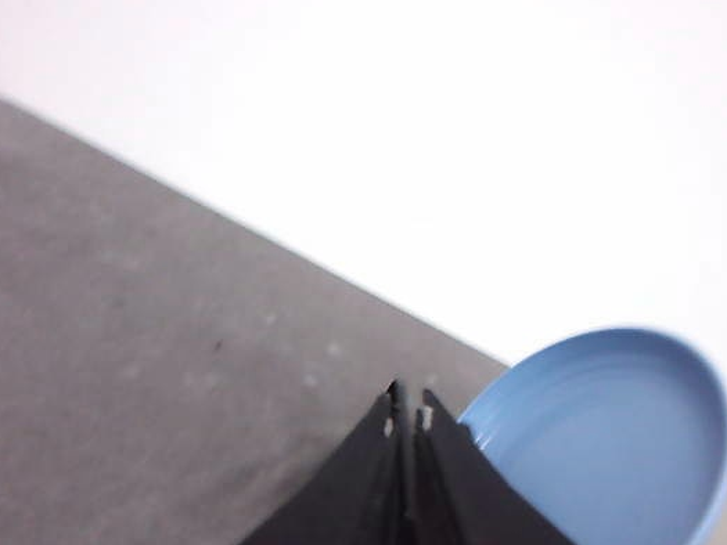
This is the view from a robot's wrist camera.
Q: Please identify which of point x=173, y=260 and the blue plate @ x=609, y=453 is nearest the camera.
A: blue plate @ x=609, y=453
Q: Please identify which of point x=497, y=358 and point x=99, y=209 is nearest the camera.
A: point x=99, y=209
Q: Please identify which of point x=611, y=469 and point x=536, y=38 is nearest the camera.
A: point x=611, y=469
Q: Please identify which of point x=402, y=151 and point x=125, y=440 is nearest the camera.
A: point x=125, y=440
Q: how far is the blue plate @ x=609, y=453 from point x=536, y=38 in real life
In centimeters, please. Number only.
A: 46.8
